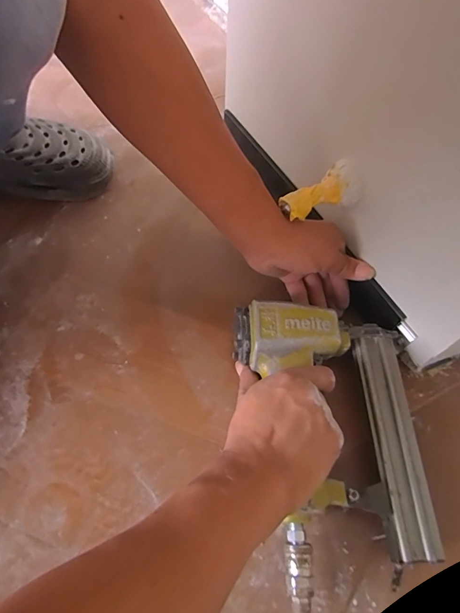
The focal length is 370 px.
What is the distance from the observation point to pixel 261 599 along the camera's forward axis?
314 millimetres

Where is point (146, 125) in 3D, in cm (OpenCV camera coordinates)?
(-7.2, -15.7, 32.0)

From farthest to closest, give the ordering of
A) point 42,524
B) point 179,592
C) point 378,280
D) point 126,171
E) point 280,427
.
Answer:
point 126,171, point 378,280, point 42,524, point 280,427, point 179,592

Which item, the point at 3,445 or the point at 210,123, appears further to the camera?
the point at 3,445

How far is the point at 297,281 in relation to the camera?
44.3 cm

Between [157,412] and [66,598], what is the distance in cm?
23.1

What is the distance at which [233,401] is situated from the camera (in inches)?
15.56

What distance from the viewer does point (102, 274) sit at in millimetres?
473

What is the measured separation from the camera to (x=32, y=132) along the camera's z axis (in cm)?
49.8

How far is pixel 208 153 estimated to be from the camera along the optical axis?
12.92 inches

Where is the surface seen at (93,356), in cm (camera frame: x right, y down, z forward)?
(-15.4, 5.6, 41.7)

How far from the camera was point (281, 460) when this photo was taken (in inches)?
11.09

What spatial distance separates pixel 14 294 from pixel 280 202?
33.7 centimetres

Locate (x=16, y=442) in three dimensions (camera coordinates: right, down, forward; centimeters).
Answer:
(-21.1, 13.5, 36.8)

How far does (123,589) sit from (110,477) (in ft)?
0.670

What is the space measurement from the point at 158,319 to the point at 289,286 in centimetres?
16.0

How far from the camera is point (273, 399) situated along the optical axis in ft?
1.038

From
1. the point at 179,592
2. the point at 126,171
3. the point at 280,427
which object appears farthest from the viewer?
the point at 126,171

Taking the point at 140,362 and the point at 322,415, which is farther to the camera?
the point at 140,362

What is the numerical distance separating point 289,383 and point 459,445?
0.202 m

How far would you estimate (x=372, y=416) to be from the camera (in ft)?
1.189

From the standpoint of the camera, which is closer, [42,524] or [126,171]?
[42,524]

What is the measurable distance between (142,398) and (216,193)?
222 mm
